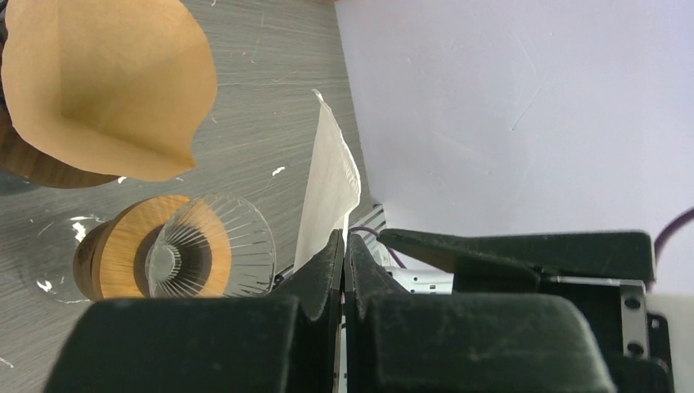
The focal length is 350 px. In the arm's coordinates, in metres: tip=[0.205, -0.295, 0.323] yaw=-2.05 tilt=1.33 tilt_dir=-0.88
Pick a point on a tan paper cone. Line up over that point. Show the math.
Tan paper cone: at (109, 75)
Going straight down, the gripper lands at: (136, 254)
Error right in the picture ≈ -0.042 m
Error up in the picture ≈ 0.102 m
Picture right, in the arm's axes = (cos(yaw), sin(yaw)) = (cos(-2.05), sin(-2.05)) = (-0.461, -0.887)
Picture up, in the arm's axes = (-sin(yaw), cos(yaw)) = (0.887, -0.461)
Move = error right · picture right + error up · picture up = -0.042 · (-0.461, -0.887) + 0.102 · (0.887, -0.461) = (0.110, -0.010) m
Target = tip + move = (0.205, -0.295) + (0.110, -0.010) = (0.315, -0.305) m
Distance to move = √(0.110² + (-0.010)²) = 0.110 m
Already lined up (within 0.02 m)? 0.110 ≥ 0.02, so no
